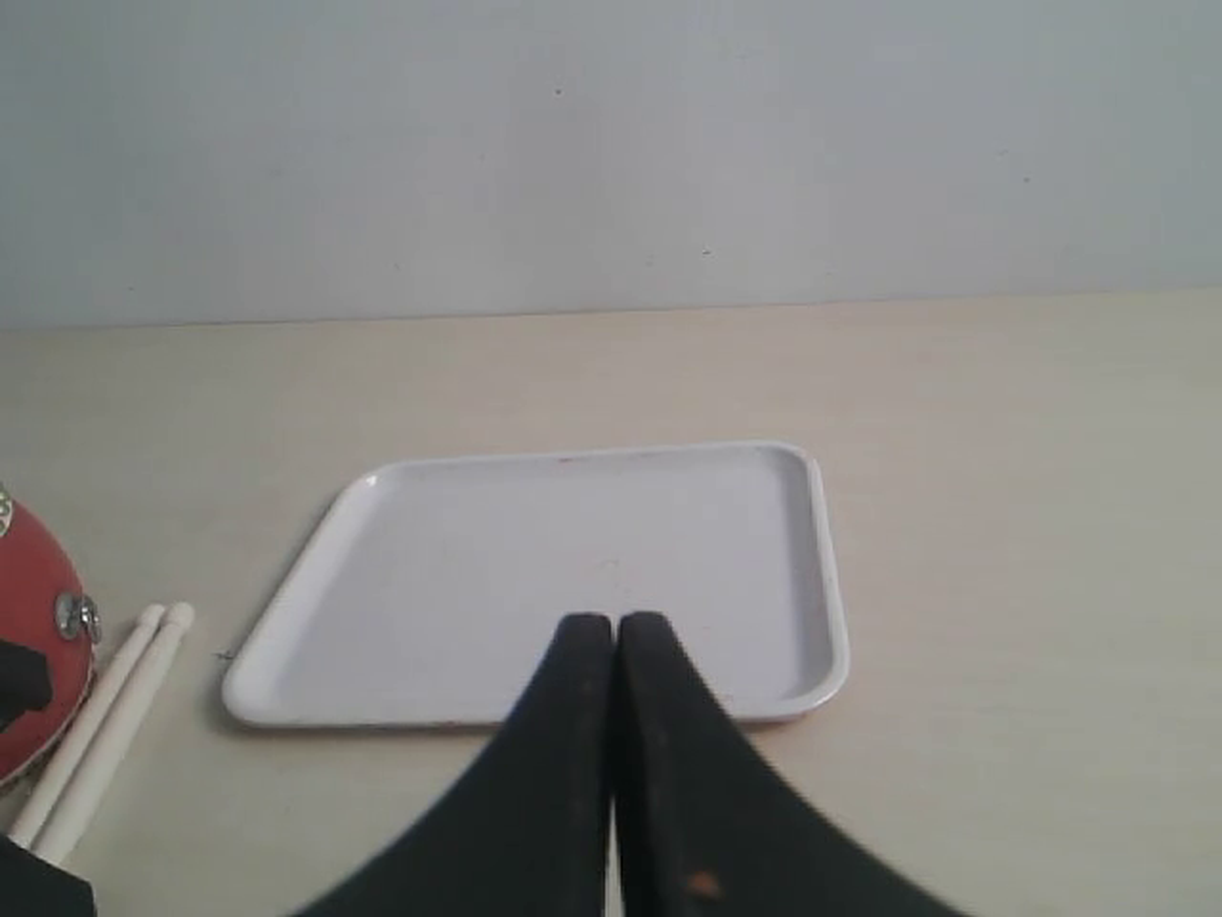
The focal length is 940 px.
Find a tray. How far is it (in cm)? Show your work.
Position in the image: (413, 616)
Endpoints: (279, 589), (835, 579)
Size in pixels = sqrt((835 - 279)**2 + (589 - 579)**2) = 556 px
Real size ~ 26.2 cm
Distance from the camera = focal length * real size / size in pixels = 940 * 26.2 / 556 = 44.3 cm
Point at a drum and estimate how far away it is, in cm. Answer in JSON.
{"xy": [48, 619], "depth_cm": 39.6}
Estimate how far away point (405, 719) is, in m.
0.374
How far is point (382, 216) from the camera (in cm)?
72.7
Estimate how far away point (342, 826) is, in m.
0.344
